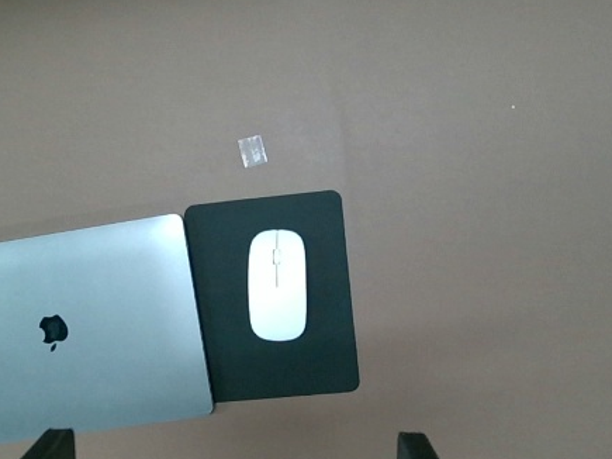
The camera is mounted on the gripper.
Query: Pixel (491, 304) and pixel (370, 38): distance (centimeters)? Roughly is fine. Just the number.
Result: 29
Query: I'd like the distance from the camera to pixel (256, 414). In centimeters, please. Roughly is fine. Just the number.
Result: 57
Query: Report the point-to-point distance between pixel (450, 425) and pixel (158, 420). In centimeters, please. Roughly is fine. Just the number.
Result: 30
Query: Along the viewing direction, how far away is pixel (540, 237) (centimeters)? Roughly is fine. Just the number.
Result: 56
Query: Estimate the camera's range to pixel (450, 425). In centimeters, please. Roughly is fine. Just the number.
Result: 56
